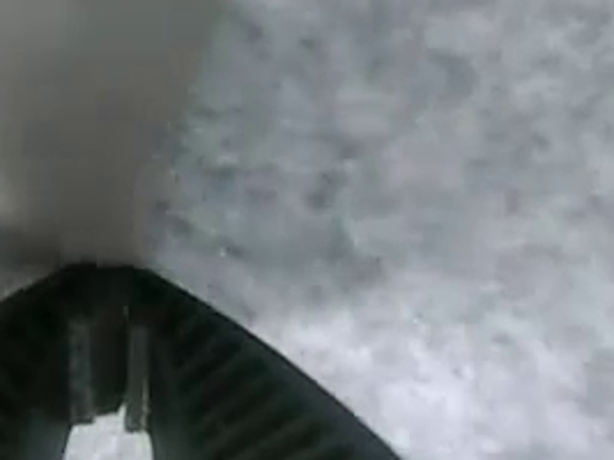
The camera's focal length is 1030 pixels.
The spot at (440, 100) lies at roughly 11 cm from the camera.
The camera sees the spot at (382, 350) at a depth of 13 cm.
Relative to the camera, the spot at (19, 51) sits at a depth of 10 cm.
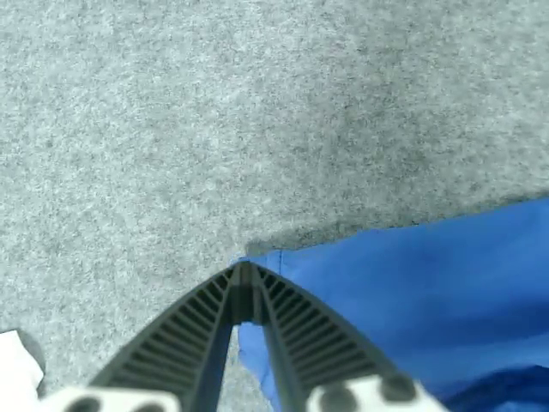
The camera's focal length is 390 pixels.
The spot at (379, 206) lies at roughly 22 cm from the camera.
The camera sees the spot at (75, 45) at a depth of 25 cm.
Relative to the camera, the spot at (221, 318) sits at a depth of 10 cm.
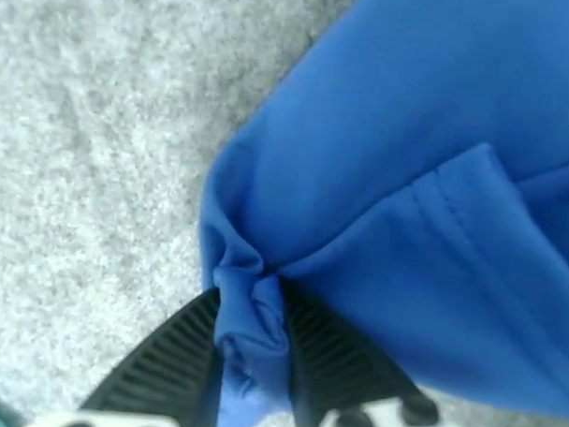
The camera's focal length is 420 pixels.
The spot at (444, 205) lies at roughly 11 cm from the camera.
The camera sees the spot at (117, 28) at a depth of 10 cm.
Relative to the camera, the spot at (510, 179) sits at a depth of 10 cm.
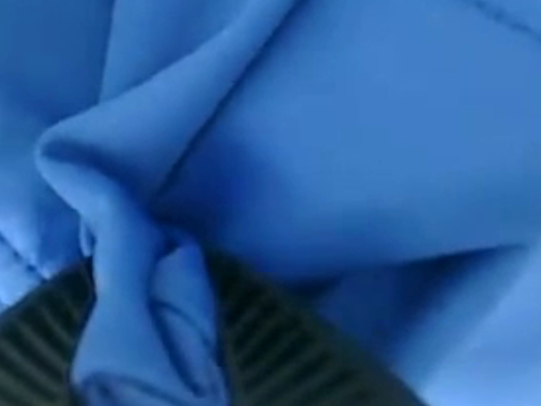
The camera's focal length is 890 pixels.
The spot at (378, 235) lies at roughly 13 cm from the camera.
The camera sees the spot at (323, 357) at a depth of 11 cm.
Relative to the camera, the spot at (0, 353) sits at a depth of 10 cm.
